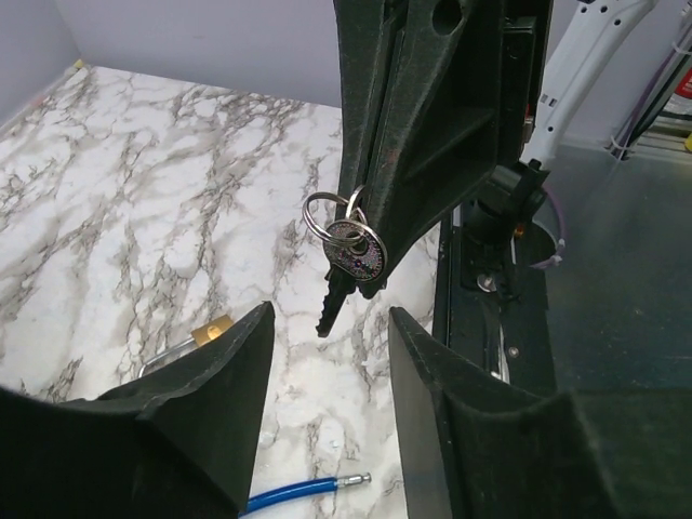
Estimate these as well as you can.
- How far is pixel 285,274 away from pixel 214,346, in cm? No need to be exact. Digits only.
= 44
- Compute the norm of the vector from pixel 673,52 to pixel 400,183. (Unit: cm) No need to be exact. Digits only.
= 78
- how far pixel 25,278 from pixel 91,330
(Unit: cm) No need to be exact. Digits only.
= 12
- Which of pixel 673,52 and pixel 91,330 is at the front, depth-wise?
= pixel 91,330
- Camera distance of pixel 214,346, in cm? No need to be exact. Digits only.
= 10
